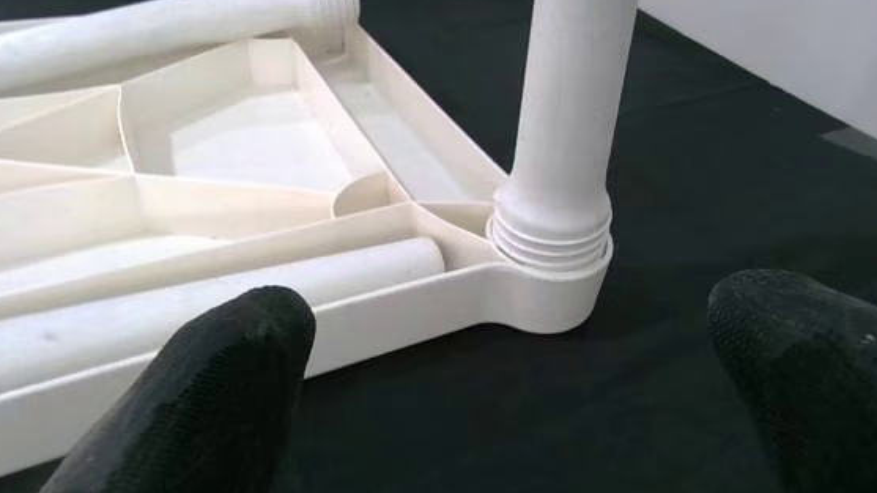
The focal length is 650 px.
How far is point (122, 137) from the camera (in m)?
0.325
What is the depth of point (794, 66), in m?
0.514
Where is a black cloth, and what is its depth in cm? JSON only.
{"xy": [487, 467], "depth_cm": 23.0}
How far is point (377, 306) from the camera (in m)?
0.242
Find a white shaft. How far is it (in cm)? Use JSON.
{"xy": [553, 207], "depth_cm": 24.2}
